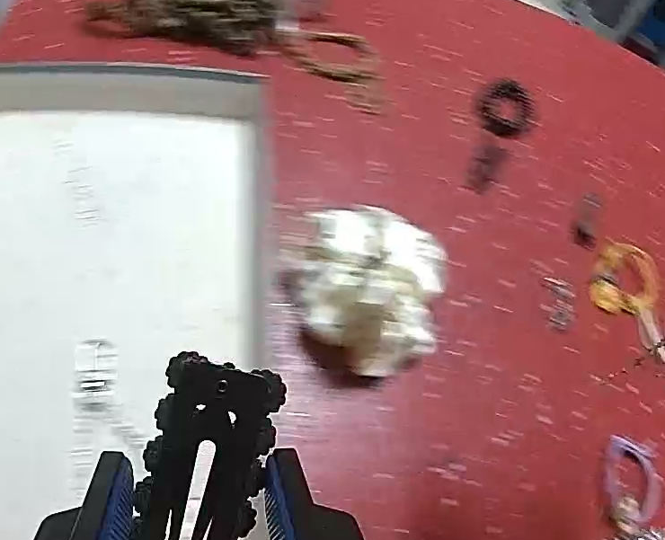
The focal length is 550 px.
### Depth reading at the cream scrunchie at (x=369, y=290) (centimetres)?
25.0 centimeters

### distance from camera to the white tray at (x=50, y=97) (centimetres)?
28.3 centimeters

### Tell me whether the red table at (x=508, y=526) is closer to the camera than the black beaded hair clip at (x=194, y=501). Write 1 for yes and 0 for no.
0

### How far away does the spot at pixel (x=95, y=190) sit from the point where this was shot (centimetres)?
27.4 centimeters

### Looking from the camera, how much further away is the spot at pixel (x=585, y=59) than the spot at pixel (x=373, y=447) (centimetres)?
23.7 centimeters

